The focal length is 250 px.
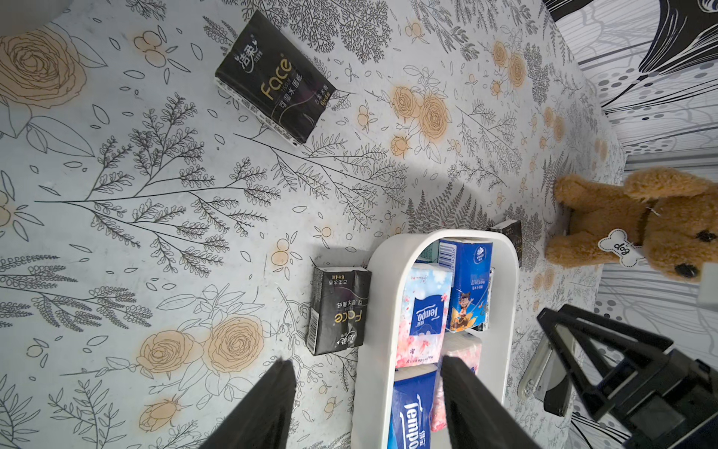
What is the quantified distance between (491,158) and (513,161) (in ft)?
0.174

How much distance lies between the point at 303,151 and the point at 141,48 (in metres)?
0.105

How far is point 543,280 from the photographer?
44.5 cm

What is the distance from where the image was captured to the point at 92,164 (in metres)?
0.138

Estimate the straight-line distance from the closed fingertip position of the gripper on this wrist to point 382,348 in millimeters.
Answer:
106

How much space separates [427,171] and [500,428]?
0.236m

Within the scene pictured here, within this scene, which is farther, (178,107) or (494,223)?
(494,223)

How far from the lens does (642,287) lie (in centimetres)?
60.1

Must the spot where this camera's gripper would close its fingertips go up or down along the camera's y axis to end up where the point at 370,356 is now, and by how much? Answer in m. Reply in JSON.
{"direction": "down", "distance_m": 0.052}

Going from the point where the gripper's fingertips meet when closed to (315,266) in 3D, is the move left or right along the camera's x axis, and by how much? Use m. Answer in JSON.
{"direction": "left", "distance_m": 0.040}

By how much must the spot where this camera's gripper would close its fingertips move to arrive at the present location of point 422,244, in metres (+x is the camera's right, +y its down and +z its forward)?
(0.045, -0.037, 0.094)

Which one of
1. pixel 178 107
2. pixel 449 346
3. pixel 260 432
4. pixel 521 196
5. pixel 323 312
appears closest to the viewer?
pixel 260 432

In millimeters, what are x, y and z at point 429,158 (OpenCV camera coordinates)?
(72, -68, 271)

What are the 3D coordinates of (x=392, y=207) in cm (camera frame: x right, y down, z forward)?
(3.0, -1.7, 25.1)

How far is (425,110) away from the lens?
0.857 feet

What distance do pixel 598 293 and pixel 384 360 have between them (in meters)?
0.766

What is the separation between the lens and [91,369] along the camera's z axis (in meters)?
0.146

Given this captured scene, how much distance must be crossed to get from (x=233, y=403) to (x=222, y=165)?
0.164m

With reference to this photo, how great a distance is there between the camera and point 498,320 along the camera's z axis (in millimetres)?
268

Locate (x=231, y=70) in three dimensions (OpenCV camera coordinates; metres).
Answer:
(-0.078, -0.086, 0.149)

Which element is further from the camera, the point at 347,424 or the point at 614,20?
the point at 614,20

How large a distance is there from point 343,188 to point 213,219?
10.2 centimetres

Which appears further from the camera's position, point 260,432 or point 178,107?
point 178,107

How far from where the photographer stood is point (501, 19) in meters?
0.313

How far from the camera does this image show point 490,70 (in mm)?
311

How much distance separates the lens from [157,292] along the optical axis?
0.522 feet

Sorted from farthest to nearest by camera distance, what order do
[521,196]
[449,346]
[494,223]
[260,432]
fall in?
[521,196] → [494,223] → [449,346] → [260,432]
